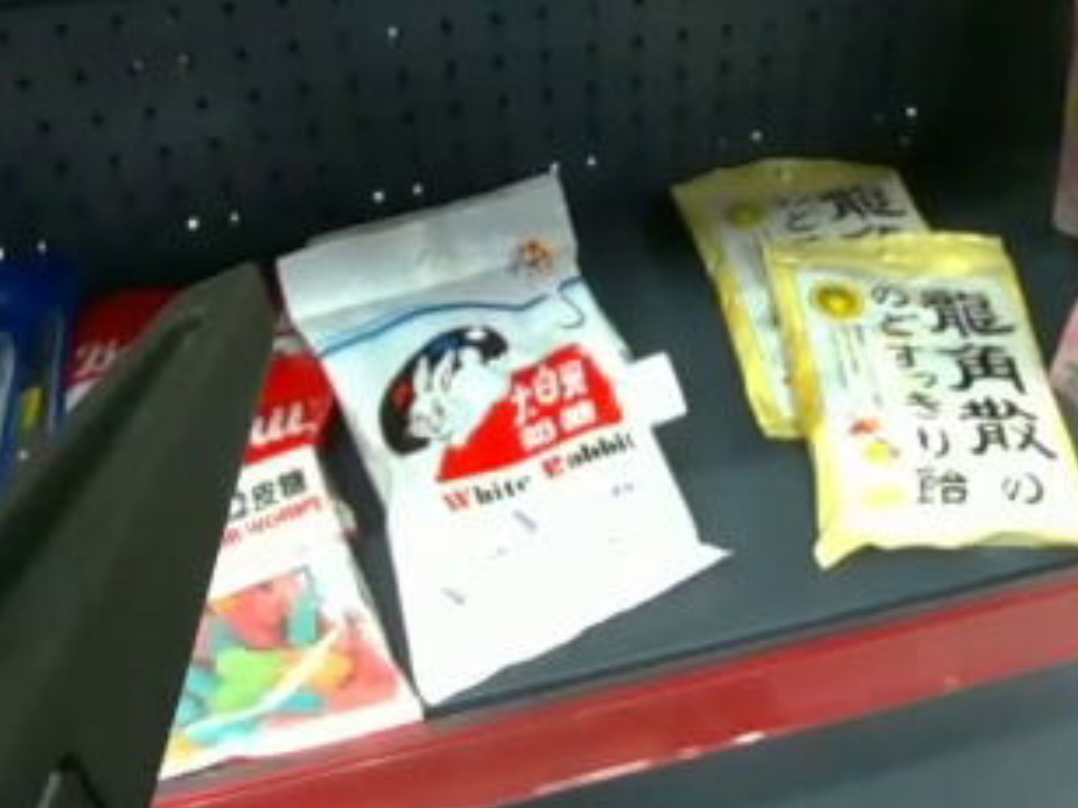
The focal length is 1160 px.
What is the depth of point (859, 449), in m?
0.51
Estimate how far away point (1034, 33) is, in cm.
64.5
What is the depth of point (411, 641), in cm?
46.0
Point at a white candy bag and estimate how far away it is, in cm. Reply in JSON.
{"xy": [446, 313], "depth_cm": 52.4}
